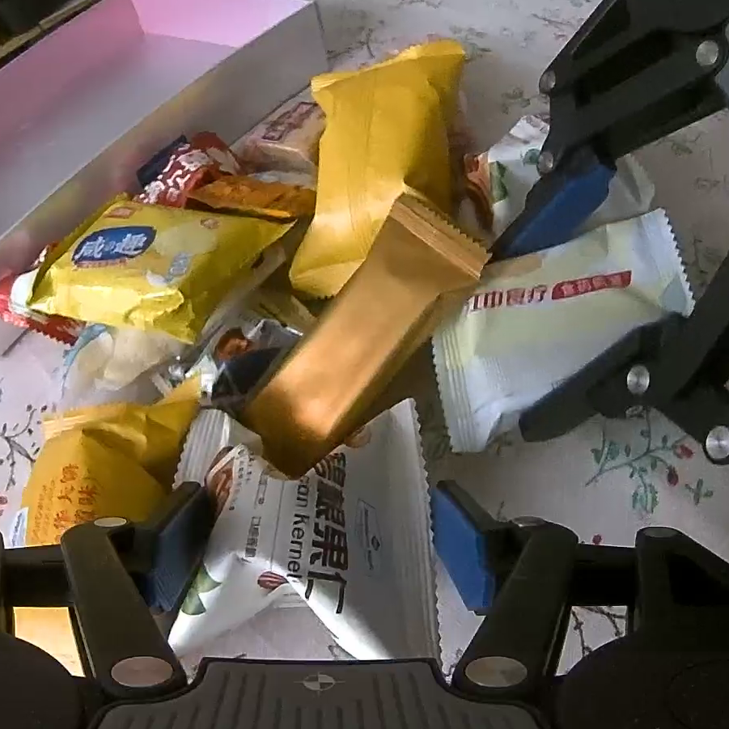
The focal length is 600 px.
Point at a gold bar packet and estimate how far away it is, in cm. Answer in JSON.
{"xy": [421, 268], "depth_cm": 17.3}
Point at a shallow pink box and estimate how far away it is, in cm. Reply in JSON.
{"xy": [34, 150], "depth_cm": 34.7}
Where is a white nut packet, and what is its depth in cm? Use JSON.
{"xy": [542, 315], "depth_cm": 17.0}
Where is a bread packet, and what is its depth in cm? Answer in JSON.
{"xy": [150, 268], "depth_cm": 19.3}
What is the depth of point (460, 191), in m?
0.220
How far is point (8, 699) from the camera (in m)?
0.050
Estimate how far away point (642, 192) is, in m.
0.171
